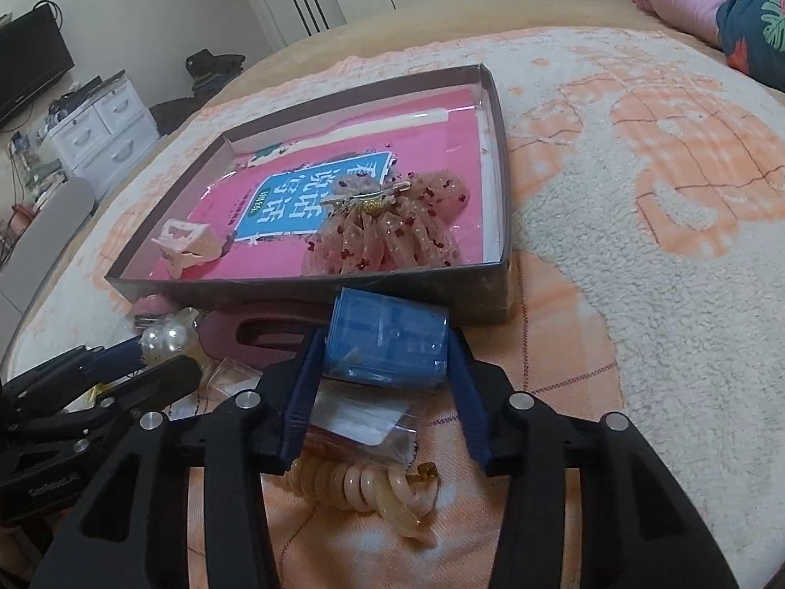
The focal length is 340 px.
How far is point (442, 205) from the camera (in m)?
0.172
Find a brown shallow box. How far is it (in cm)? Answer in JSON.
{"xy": [476, 292], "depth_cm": 11.7}
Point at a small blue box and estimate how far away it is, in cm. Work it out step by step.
Pixel: (385, 341)
Edges: (380, 386), (398, 298)
Apparent size = √((398 − 380)² + (386 − 298)²) = 90 px
Physical size ≈ 3.2 cm
Depth = focal length × physical size ÷ apparent size = 340 × 3.2 ÷ 90 = 12.1 cm
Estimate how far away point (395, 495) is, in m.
0.078
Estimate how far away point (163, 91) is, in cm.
167.3
